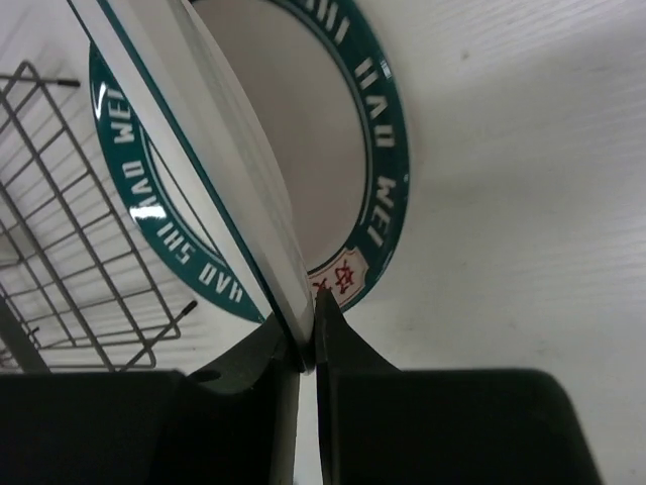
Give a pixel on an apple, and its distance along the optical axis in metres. I can't spot any apple.
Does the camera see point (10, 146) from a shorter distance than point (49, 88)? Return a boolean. False
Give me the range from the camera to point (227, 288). Close to 0.255 m.
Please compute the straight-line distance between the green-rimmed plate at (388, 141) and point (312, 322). About 0.090 m.
